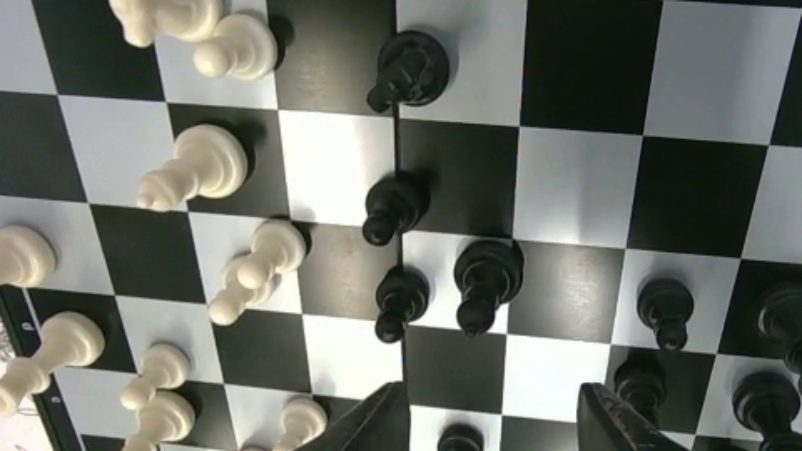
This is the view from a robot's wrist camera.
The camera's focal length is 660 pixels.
Ignore everything else; how wide is the small black pawn at x=487, y=274 (centimetres)? Answer: 1.8
i need the depth for the board at x=695, y=96
Measure in centimetres. Answer: 16.0
Now find how far the small black pawn at x=487, y=274 is from the board at x=695, y=96. Measure in centimetres. Answer: 6.9
